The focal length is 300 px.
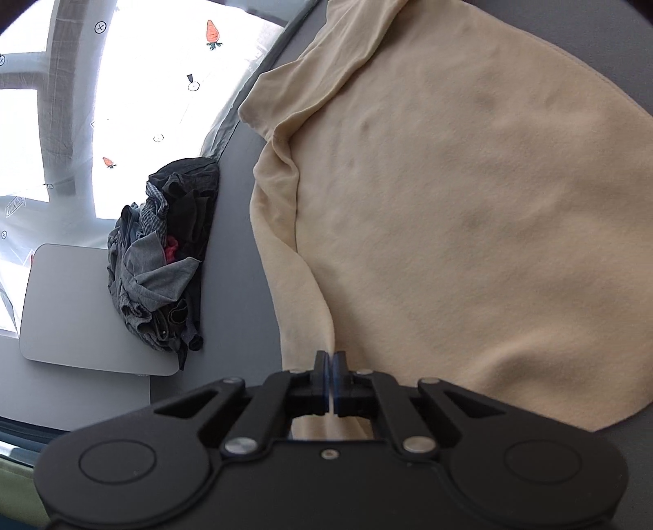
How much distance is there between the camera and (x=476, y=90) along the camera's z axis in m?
0.13

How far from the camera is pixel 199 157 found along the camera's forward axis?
2.253 feet

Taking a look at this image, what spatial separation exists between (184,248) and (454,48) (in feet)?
2.12

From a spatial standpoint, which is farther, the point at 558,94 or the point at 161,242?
the point at 161,242

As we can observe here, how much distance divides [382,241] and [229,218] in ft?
1.30

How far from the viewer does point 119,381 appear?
71.8cm

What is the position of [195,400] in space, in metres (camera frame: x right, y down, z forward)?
(-0.039, 0.033, 0.075)

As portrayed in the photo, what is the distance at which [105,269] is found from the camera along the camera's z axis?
749 millimetres

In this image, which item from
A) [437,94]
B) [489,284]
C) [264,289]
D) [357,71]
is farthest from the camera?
[264,289]

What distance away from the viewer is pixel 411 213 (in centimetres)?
16.2

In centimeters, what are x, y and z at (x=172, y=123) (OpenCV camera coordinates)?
(-39.3, -38.8, 59.2)

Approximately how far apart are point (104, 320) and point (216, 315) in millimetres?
527

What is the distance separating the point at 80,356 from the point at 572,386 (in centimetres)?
99.7

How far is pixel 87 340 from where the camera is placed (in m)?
0.66

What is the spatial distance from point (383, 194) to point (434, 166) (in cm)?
4.1

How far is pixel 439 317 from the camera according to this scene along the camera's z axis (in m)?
0.14

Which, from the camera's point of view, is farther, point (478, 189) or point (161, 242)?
point (161, 242)

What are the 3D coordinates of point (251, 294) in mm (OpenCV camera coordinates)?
(-98, 14, 355)

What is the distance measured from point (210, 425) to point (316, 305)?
0.13 m

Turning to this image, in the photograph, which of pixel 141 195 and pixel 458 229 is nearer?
pixel 458 229

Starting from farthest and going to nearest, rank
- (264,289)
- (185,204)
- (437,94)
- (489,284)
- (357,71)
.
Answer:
(185,204) > (264,289) > (357,71) > (437,94) > (489,284)

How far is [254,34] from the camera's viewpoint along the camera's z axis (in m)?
0.43

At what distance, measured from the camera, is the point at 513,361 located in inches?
4.04
